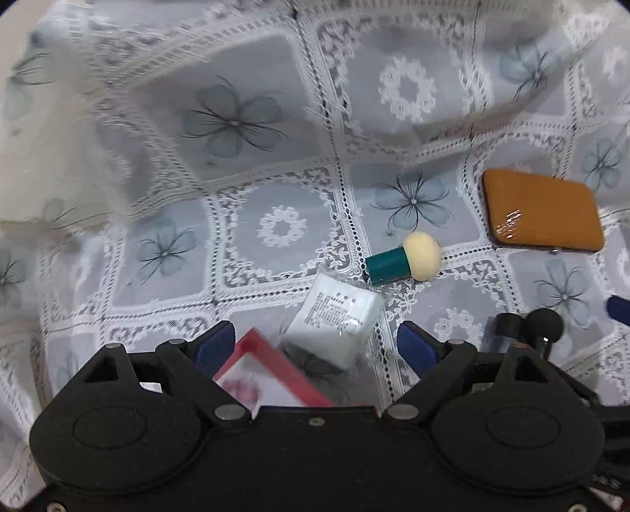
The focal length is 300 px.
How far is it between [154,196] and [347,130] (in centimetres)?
17.8

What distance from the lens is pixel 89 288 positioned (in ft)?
0.782

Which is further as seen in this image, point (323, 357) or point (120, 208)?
point (120, 208)

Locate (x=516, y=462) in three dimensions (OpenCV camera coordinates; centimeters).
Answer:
(3.7, 3.8, 3.5)

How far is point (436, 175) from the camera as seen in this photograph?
24.8 cm

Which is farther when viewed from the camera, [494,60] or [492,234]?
[492,234]

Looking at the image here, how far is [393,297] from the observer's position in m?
0.216

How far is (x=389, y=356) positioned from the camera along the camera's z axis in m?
0.197

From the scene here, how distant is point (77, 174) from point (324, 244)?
0.747 ft

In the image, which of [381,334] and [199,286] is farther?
[199,286]

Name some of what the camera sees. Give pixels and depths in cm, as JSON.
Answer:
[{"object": "teal cylindrical handle", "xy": [402, 259], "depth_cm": 20.4}, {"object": "glossy orange-brown rectangular case", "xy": [543, 210], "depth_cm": 21.2}]

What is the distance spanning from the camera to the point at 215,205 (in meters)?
0.259

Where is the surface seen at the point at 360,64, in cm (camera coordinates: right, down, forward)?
(2.6, -11.7, 15.1)

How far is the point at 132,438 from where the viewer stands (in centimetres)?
4.2

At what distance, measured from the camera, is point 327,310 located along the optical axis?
8.46 inches

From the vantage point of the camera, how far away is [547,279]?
20.1 centimetres

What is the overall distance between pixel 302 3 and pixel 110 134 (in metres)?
0.157

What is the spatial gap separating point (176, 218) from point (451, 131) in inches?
10.13
